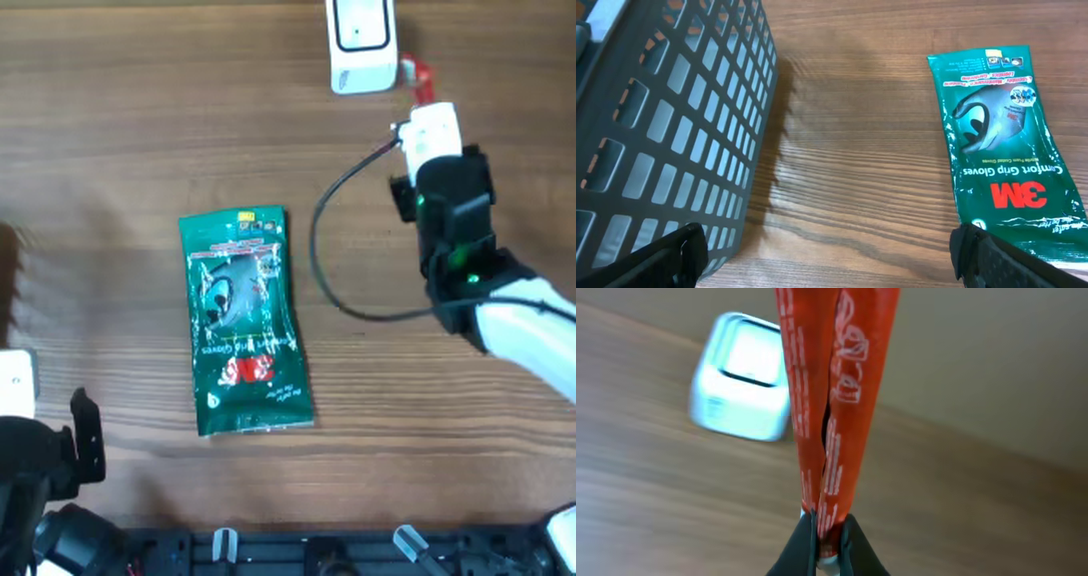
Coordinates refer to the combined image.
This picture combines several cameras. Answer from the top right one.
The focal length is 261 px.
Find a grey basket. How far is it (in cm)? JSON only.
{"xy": [665, 120], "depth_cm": 17.1}
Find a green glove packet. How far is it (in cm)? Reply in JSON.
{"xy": [1008, 161], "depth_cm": 31.8}
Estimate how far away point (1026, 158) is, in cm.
31.6
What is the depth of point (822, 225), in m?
0.338
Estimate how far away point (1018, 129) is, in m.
0.330
